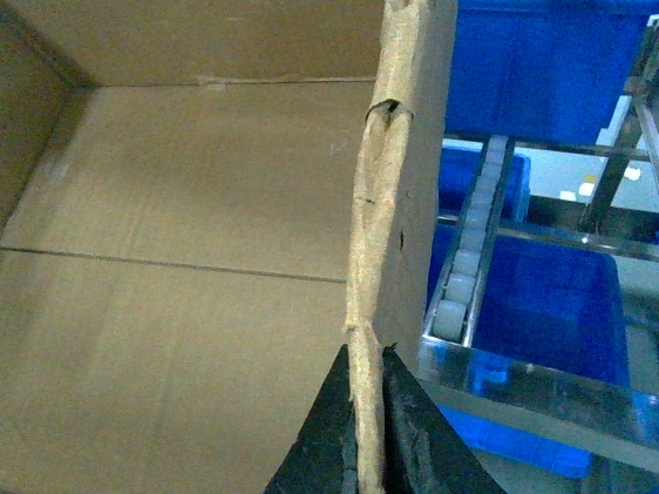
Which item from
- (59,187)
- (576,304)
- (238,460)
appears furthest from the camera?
(576,304)

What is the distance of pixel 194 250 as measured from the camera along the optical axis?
0.30 meters

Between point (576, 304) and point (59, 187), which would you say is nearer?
point (59, 187)

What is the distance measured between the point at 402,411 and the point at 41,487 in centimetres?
28.3

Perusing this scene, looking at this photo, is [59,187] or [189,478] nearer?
[189,478]

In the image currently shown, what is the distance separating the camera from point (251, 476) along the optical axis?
245mm

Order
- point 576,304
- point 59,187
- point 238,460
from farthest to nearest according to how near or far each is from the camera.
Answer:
point 576,304 → point 59,187 → point 238,460

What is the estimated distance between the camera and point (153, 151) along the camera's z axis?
0.35m

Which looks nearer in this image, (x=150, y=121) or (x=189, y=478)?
(x=189, y=478)

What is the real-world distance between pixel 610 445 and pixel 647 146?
555mm

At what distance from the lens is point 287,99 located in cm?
34.3

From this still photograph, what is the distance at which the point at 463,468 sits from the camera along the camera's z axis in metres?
0.07

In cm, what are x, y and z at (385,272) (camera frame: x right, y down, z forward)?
(1.0, 0.5, 8.4)

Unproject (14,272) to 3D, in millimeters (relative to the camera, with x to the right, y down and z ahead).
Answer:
(-223, 18, 327)

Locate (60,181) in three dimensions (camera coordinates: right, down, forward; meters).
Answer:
(-0.206, -0.050, 0.353)

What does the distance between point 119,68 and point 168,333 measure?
218 millimetres

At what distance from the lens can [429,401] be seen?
8.0 cm

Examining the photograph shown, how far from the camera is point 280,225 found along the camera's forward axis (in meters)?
0.30

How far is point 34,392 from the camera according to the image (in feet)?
0.94

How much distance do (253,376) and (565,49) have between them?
0.53 meters

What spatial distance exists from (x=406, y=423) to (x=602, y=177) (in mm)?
1111

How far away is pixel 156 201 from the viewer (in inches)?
12.98

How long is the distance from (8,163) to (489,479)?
39.2 centimetres
